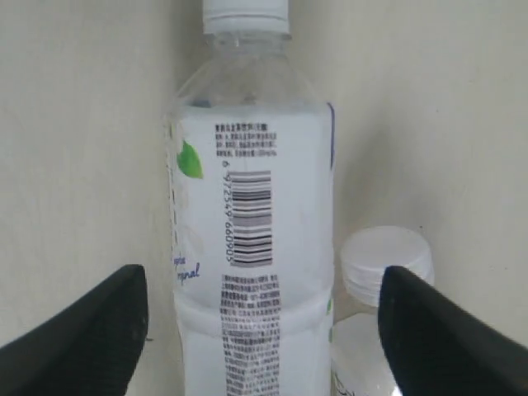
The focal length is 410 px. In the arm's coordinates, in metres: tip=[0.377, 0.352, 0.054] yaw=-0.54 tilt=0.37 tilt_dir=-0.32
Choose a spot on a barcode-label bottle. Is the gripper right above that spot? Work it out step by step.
Barcode-label bottle: at (248, 248)
Where the gripper would land: (253, 275)
Error right in the image ~ -0.001 m
Error up in the image ~ 0.009 m
Image right, in the arm's axes = (cos(yaw), sin(yaw)) = (cos(-0.54), sin(-0.54)) = (0.858, -0.514)
Image up, in the arm's axes = (-sin(yaw), cos(yaw)) = (0.514, 0.858)
Move = error right * image right + error up * image up = -0.001 * (0.858, -0.514) + 0.009 * (0.514, 0.858) = (0.004, 0.008) m
Goal = tip + move = (0.377, 0.352) + (0.004, 0.008) = (0.381, 0.360) m
Length of the move = sqrt(0.004**2 + 0.008**2) = 0.009 m
Lined up (within 0.02 m)? 0.009 < 0.02, so yes
